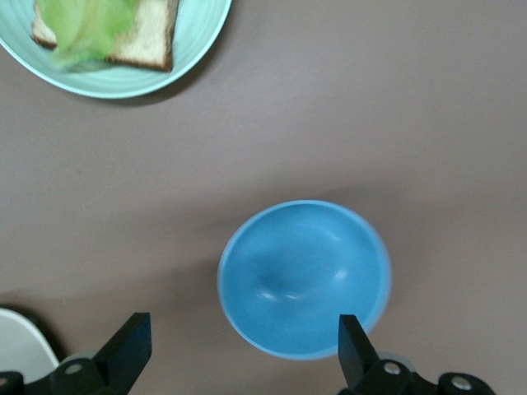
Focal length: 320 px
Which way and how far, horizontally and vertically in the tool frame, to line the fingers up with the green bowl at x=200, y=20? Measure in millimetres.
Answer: left 43 mm; up 199 mm
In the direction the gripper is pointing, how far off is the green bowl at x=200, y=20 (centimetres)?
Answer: 10.9 cm
